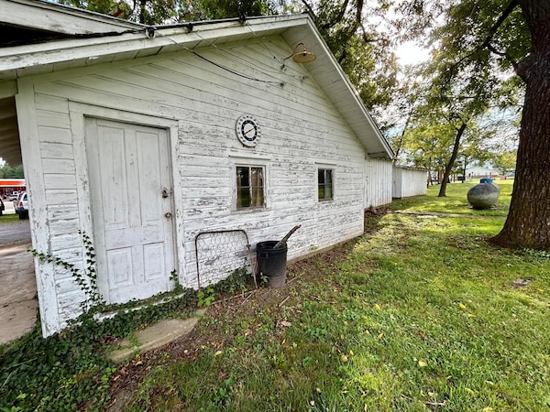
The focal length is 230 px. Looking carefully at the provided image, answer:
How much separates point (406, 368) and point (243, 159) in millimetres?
3344

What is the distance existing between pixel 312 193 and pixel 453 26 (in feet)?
24.7

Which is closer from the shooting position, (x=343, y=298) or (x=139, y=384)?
(x=139, y=384)

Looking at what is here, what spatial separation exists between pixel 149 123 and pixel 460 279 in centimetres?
529

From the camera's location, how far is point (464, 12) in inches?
269

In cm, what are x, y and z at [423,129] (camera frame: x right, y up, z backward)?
(1215, 628, -1876)

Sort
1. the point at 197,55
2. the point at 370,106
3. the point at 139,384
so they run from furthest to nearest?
the point at 370,106
the point at 197,55
the point at 139,384

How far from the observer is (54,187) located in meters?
2.29

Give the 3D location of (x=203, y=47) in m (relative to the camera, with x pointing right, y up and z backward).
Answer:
(-1.05, 2.31, -3.30)

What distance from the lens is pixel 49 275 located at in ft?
7.53

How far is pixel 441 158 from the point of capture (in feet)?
80.6

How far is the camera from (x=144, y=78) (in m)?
2.83

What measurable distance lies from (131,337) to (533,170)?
7.66 m

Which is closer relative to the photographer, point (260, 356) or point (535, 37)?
point (260, 356)

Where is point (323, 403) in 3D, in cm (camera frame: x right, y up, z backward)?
(37, -152, -176)

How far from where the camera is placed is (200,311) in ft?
9.88

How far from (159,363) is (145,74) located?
3.28 metres

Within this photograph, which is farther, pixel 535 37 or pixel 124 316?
pixel 535 37

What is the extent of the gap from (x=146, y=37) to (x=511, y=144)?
22619 millimetres

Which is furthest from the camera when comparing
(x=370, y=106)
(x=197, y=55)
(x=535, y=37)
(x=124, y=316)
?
(x=370, y=106)

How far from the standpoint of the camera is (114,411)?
175 centimetres

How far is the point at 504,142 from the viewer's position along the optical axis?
16475 millimetres

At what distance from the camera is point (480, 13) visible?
6.82 metres
